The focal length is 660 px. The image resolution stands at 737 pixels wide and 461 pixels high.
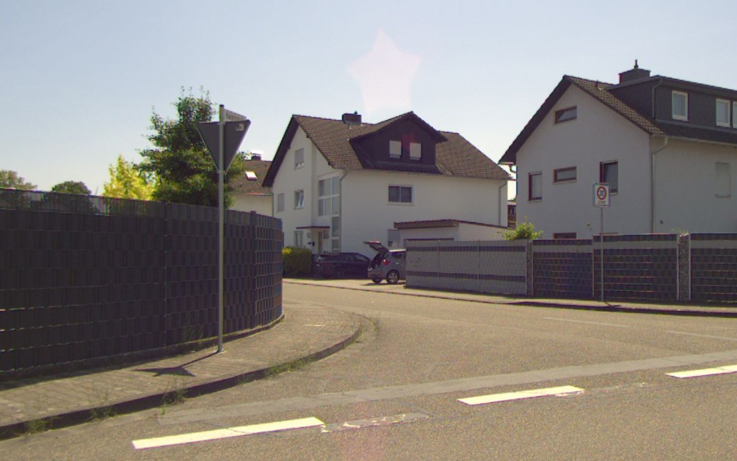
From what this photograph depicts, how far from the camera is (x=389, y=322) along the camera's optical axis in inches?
456

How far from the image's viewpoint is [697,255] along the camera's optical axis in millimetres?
17998

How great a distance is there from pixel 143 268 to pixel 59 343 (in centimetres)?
136

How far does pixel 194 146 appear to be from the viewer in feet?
62.5

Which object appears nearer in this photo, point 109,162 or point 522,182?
point 109,162

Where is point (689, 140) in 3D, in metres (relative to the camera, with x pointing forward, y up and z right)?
(25.73, 3.45, 12.85)

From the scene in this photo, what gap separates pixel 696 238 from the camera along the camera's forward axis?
18.0 m

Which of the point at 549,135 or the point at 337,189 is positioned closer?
the point at 549,135

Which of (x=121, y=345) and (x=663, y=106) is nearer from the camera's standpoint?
(x=121, y=345)

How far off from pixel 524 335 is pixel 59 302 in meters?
6.30

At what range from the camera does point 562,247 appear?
2062cm

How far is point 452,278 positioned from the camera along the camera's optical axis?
25.6m

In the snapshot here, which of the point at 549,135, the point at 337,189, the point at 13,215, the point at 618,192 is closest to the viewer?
the point at 13,215

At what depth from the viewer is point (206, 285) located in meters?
9.59

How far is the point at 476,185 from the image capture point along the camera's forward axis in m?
45.4

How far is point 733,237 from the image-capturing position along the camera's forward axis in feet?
57.7

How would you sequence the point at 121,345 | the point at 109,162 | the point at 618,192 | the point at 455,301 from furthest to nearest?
1. the point at 618,192
2. the point at 109,162
3. the point at 455,301
4. the point at 121,345

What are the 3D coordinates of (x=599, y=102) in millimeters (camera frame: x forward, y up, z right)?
(26550, 5044, 9445)

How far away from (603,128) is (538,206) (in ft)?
15.8

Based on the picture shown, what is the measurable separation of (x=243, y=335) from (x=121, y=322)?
161 cm

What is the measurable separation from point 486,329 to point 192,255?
15.2 feet

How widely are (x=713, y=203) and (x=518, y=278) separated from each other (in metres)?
10.1

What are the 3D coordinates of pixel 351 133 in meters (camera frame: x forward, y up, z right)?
(44.16, 6.20, -1.05)
